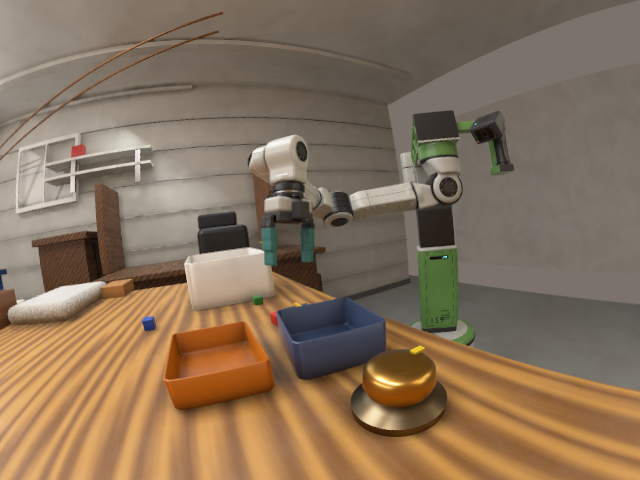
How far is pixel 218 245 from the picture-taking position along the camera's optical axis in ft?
6.931

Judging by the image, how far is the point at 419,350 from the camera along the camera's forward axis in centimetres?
29.0

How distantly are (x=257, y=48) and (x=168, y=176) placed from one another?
1.658 metres

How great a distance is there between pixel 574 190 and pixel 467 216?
2271 millimetres

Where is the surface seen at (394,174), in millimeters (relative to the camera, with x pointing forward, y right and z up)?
(3948, 1162, 1022)

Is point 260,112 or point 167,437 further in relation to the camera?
point 260,112

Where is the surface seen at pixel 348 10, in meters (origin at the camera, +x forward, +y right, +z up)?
(1.737, 0.254, 2.047)

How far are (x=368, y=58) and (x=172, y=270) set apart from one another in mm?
3007

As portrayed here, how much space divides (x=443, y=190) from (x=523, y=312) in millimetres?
2344

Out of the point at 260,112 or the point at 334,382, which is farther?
the point at 260,112

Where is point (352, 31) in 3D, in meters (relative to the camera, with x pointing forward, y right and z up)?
(2.062, 0.324, 2.076)

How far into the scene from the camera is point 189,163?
8.724 feet

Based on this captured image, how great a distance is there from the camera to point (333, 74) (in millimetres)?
2938

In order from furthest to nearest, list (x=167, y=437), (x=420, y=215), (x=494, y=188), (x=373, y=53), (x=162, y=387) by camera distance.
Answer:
(x=494, y=188) > (x=373, y=53) > (x=420, y=215) > (x=162, y=387) > (x=167, y=437)

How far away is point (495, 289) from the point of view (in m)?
2.976

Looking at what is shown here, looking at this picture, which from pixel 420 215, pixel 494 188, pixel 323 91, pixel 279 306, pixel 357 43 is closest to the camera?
pixel 279 306

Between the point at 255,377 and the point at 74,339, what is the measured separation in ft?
2.126

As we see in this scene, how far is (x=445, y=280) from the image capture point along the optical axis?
3.797 ft

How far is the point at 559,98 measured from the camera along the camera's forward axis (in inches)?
99.28

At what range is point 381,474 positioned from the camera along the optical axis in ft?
0.581

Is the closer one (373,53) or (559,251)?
(373,53)

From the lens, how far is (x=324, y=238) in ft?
11.203

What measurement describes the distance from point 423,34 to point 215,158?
2.698 m
